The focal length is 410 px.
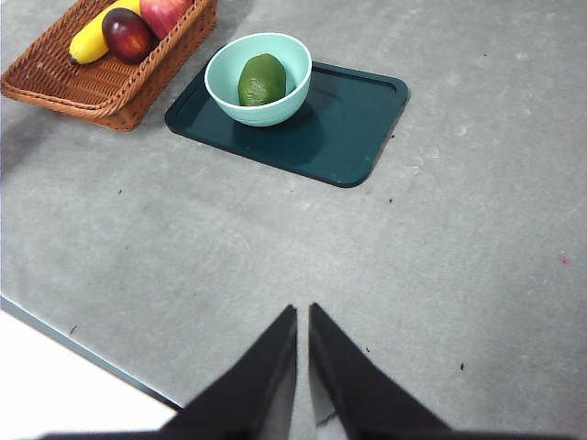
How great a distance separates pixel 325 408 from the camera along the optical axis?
0.304ft

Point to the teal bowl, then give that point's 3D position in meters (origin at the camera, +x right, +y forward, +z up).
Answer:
(230, 94), at (-0.082, 0.481, 0.144)

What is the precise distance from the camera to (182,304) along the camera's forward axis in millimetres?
387

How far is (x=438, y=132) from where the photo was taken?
1.494 feet

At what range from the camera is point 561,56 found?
0.49 metres

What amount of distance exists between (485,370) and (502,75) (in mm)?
341

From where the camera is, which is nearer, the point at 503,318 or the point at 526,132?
the point at 503,318

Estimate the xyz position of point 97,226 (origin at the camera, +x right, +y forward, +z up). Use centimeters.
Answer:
(-21.8, 44.6, -0.9)

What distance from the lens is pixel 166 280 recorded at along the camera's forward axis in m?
0.40

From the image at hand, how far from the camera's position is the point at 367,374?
0.08 meters

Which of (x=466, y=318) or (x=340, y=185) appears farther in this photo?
(x=340, y=185)

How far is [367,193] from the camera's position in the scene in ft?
1.40

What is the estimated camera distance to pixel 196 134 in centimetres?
49.1

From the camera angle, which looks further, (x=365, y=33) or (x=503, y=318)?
(x=365, y=33)

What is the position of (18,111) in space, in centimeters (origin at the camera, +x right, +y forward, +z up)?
(-38.4, 56.4, 14.6)

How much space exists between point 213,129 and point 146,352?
0.26 m

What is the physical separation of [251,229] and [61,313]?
197mm

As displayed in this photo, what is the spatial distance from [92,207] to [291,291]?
0.25 meters
